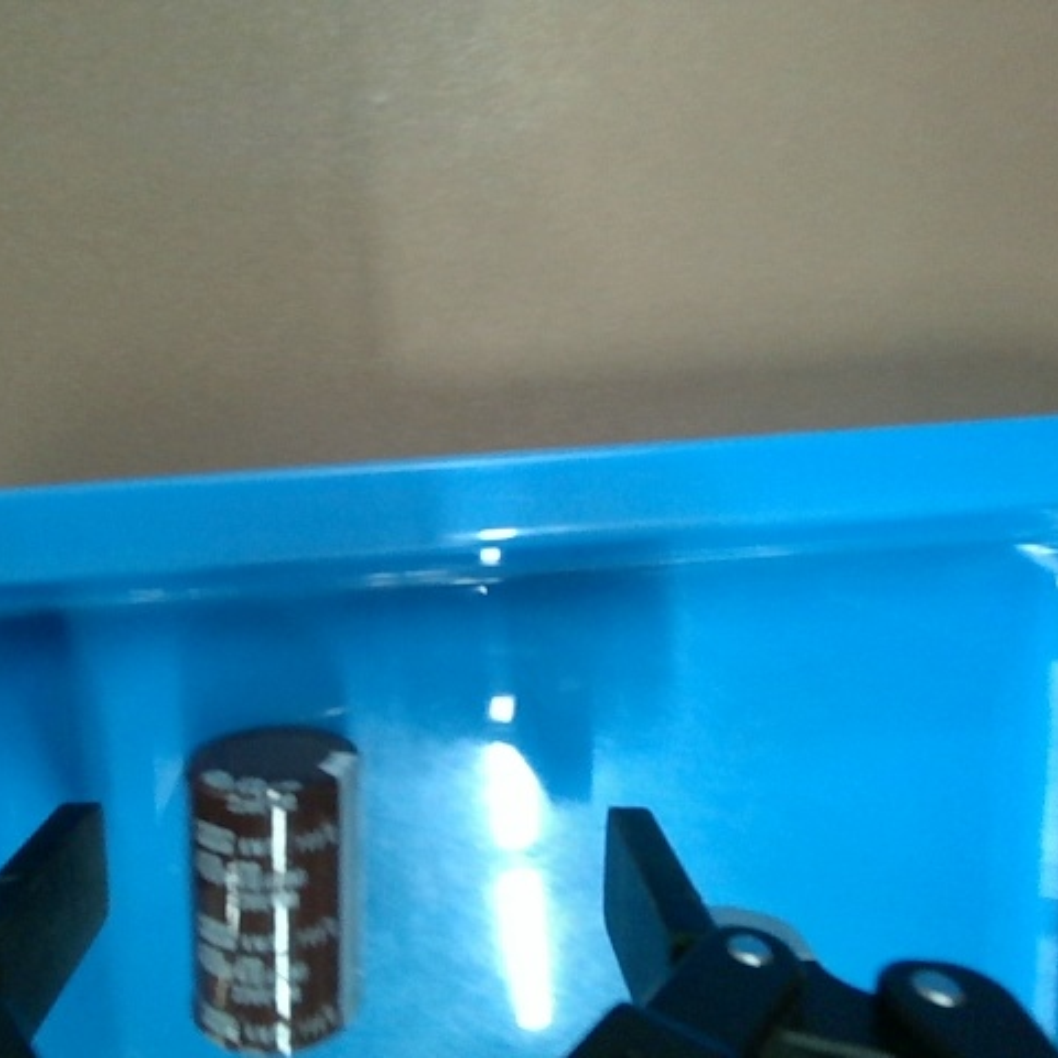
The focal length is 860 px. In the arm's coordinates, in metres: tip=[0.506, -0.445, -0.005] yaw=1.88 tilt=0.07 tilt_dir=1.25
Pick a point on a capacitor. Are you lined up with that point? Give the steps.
Capacitor: at (276, 865)
Going straight down, the gripper lands at: (354, 861)
Gap right in the image ≈ -0.012 m
Gap up in the image ≈ 0.014 m
Image right, in the arm's axes = (cos(yaw), sin(yaw)) = (cos(1.88), sin(1.88)) = (-0.304, 0.953)
Image up, in the arm's axes = (-sin(yaw), cos(yaw)) = (-0.953, -0.304)
Move = gap right × image right + gap up × image up = -0.012 × (-0.304, 0.953) + 0.014 × (-0.953, -0.304) = (-0.010, -0.016) m
Target = tip + move = (0.506, -0.445) + (-0.010, -0.016) = (0.496, -0.461) m
Length of the move = √((-0.010)² + (-0.016)²) = 0.019 m
Lined up (within 0.02 m)? 0.019 < 0.02, so yes
